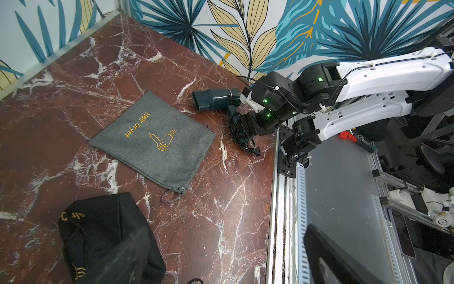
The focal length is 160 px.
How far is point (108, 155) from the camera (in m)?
0.387
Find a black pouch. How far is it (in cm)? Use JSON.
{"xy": [98, 221], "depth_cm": 25.1}
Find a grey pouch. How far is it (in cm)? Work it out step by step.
Pixel: (153, 138)
Edge pixels: (119, 117), (199, 164)
Apparent span = √((199 - 119)² + (164 - 117)²) = 93 px
Actual span ≈ 24.9 cm
Distance from the camera = focal length × actual span / apparent span = 160 × 24.9 / 93 = 42.8 cm
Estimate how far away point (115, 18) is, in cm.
58.0
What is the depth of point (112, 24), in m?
0.562
